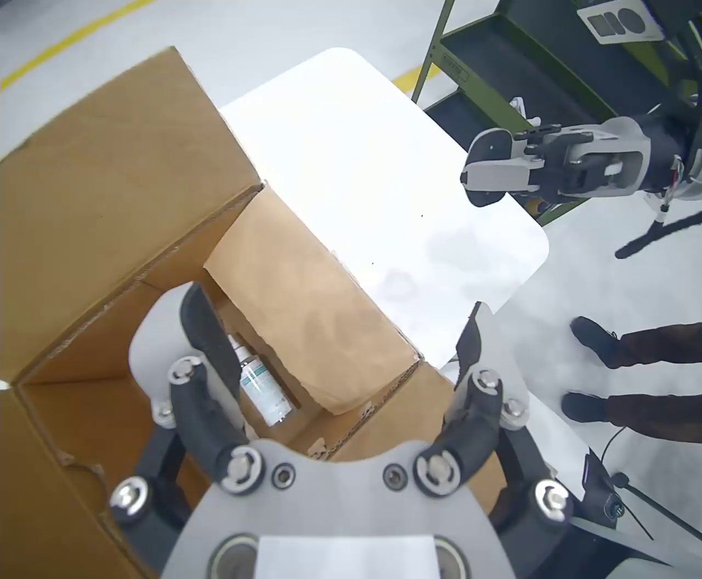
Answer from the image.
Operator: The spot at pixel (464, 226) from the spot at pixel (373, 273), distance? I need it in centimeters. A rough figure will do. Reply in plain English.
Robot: The estimated distance from the spot at pixel (373, 273) to the spot at pixel (464, 226) is 19 cm.
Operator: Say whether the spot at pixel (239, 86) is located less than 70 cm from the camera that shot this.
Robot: no
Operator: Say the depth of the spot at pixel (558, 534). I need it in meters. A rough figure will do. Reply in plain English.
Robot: In this image, the depth of the spot at pixel (558, 534) is roughly 0.06 m.
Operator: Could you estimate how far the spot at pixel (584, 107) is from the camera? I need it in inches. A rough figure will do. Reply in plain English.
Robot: Relative to the camera, the spot at pixel (584, 107) sits at a depth of 31 in.
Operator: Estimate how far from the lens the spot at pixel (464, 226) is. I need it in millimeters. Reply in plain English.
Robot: Along the camera's viewing axis, the spot at pixel (464, 226) is 459 mm out.
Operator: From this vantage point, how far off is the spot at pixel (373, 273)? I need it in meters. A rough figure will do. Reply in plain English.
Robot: The spot at pixel (373, 273) sits 0.43 m from the camera.
